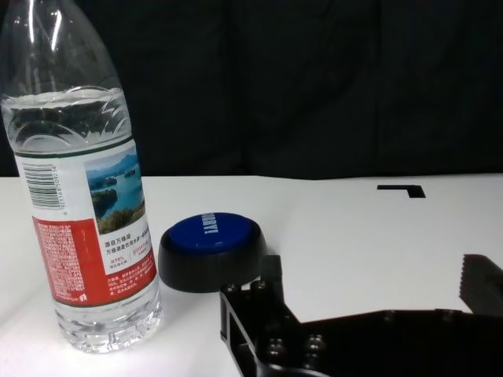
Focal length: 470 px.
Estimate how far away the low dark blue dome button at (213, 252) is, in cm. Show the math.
Physical size ≈ 8.0 cm
Endpoints: (159, 252), (264, 252)
Apparent size = 264 − 159 = 105 px
Depth = focal length × physical size ÷ apparent size = 470 × 8.0 ÷ 105 = 35.8 cm
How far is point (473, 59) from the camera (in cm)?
49.3
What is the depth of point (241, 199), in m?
0.534
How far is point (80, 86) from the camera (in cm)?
23.9
